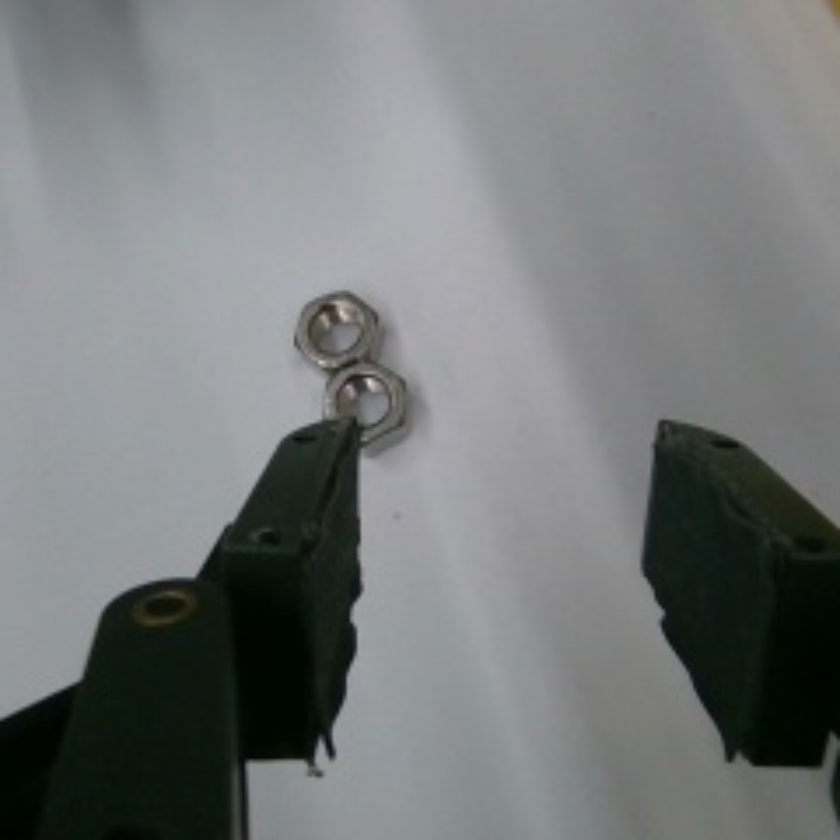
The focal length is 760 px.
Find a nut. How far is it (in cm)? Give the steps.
Location: (341, 320)
Edge pixels: (295, 344), (375, 318)
Span in pixels = √((375 − 295)² + (344 − 318)²) = 84 px
Actual span ≈ 2.2 cm
Distance = focal length × actual span / span in pixels = 760 × 2.2 / 84 = 19.9 cm
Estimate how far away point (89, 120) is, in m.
0.239
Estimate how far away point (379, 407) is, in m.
0.202
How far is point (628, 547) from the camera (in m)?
0.185
